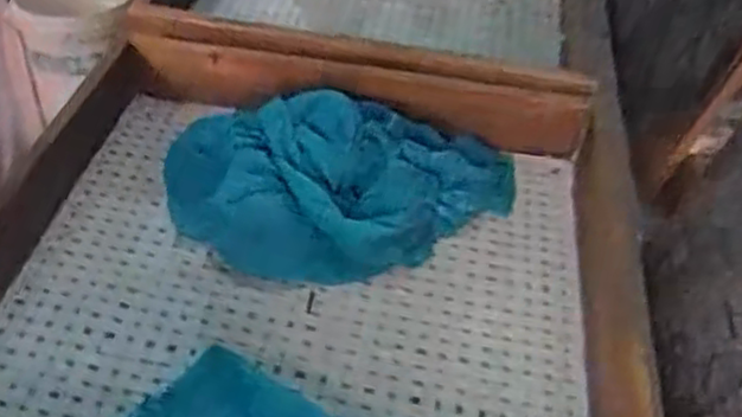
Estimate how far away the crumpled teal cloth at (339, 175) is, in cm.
76.2
